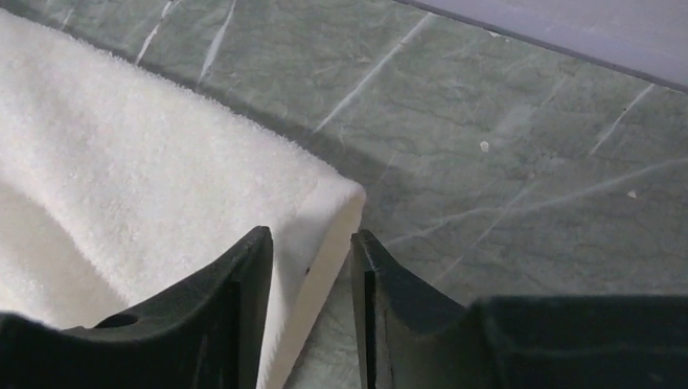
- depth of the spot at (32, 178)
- 204 millimetres
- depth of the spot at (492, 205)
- 161 millimetres
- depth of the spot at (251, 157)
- 174 millimetres
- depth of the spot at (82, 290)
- 189 millimetres
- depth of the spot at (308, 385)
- 168 millimetres
